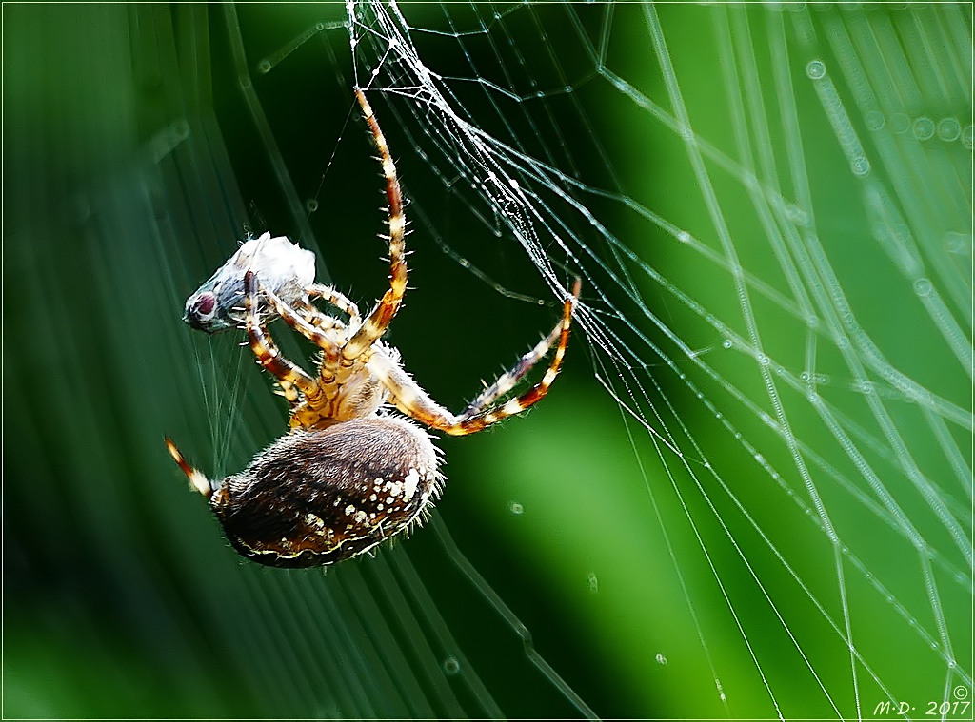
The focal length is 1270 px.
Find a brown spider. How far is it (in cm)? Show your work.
Pixel: (349, 423)
Opposite edges: (268, 563), (392, 162)
Size in pixels = sqrt((392 - 268)**2 + (563 - 162)**2) = 420 px
True size ~ 2.2 cm
Depth = focal length * true size / size in pixels = 1270 * 2.2 / 420 = 6.7 cm
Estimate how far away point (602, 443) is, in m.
0.078
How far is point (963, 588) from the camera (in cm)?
7.0
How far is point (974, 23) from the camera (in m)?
0.063
